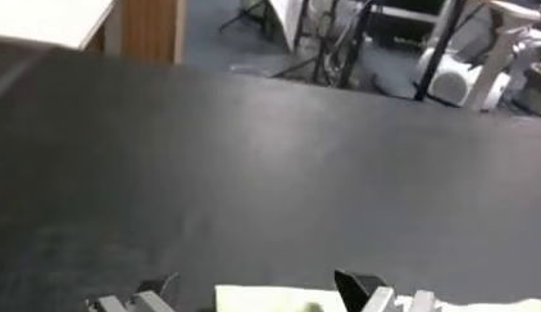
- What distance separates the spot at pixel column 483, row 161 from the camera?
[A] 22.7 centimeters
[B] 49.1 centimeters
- [B]
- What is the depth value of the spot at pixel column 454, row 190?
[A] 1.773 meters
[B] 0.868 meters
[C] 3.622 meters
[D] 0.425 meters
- [D]
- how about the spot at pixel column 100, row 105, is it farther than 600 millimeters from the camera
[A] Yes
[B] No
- [B]
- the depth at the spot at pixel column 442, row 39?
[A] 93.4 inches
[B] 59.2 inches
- [A]
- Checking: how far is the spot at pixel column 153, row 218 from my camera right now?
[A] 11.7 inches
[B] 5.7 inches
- [A]
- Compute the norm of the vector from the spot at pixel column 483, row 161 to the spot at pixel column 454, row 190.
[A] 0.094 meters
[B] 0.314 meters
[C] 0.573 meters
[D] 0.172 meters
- [A]
